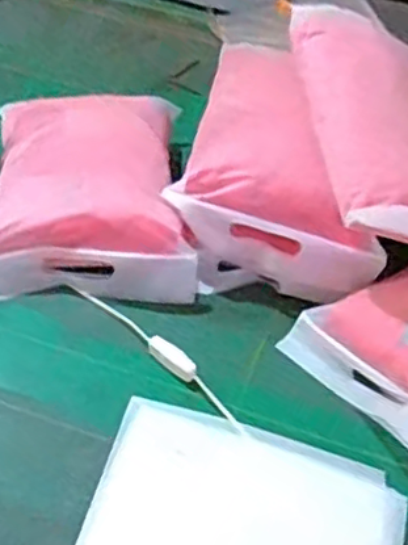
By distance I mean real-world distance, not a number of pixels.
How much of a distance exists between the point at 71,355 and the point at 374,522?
33.1cm

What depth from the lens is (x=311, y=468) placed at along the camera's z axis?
71.7 cm

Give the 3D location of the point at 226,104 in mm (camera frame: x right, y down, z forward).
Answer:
(24, -189, 903)

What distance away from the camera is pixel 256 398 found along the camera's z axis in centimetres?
77.2

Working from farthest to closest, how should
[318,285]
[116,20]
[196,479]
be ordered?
[116,20] → [318,285] → [196,479]

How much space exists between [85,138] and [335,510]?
1.654ft

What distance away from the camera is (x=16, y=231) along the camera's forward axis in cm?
79.8

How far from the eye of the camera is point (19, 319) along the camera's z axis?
0.801m

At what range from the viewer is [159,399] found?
0.754 meters

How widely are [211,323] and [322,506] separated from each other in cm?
22.6

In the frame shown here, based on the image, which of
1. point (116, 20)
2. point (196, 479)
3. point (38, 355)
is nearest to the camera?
point (196, 479)

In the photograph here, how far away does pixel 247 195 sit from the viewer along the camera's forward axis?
82.9 cm

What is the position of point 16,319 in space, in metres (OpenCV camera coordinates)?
(-0.198, 0.049, 0.801)

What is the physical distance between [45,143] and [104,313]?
9.62 inches

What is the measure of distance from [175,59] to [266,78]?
387 mm

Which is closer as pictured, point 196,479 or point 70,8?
point 196,479

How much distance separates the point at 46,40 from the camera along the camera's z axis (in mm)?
1234

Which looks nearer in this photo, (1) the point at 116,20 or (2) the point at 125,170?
(2) the point at 125,170

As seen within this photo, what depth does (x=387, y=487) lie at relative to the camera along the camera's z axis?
0.710 m

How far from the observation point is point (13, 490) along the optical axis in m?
0.648

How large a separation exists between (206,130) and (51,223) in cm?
21.2

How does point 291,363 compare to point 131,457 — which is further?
point 291,363

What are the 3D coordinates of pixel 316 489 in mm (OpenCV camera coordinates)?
(103, 197, 702)
